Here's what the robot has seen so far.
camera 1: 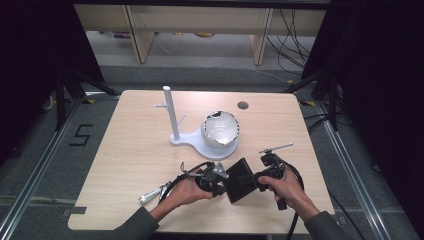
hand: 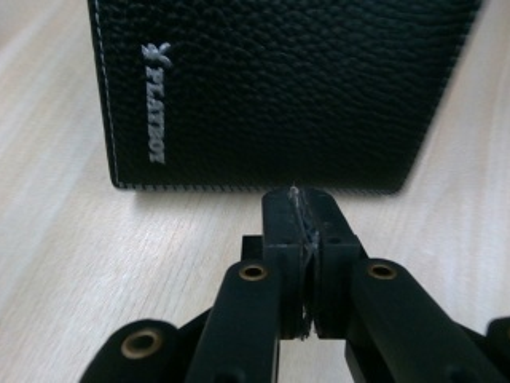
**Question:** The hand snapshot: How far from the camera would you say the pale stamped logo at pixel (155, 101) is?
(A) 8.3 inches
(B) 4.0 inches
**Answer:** B

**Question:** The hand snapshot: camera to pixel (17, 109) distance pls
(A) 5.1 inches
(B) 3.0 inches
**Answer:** A

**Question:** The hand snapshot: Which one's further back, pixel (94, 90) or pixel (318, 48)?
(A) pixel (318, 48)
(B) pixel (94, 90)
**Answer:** B

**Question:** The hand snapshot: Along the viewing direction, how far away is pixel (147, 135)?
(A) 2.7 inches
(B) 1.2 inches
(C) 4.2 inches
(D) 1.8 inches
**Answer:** C

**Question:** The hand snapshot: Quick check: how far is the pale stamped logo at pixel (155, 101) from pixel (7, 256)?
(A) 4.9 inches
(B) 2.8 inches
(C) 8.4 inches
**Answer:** B

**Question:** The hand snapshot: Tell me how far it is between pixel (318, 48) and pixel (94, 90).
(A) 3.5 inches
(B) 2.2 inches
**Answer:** A

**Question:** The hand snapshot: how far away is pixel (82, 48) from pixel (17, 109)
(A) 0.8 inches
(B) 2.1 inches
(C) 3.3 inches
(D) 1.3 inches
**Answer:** D

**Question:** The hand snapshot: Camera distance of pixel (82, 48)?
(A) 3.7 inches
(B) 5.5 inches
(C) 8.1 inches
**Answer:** B

